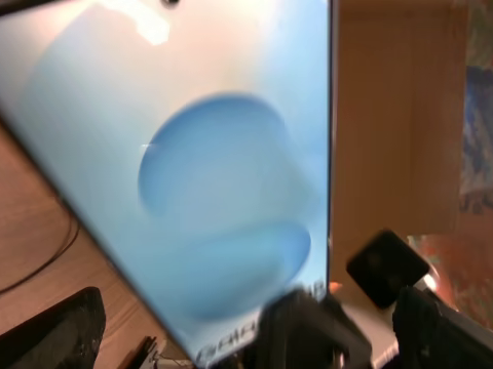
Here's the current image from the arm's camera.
<question>How far does the hand need to go straight ahead to be even with the phone @ (x=156, y=96)?</question>
<answer>Still 0.007 metres.</answer>
<question>To point the jaws dead-on at the phone @ (x=156, y=96), how much should they move horizontally and vertically in the gripper's own frame?</question>
<answer>Approximately 0.021 metres to the left and 0.057 metres up.</answer>
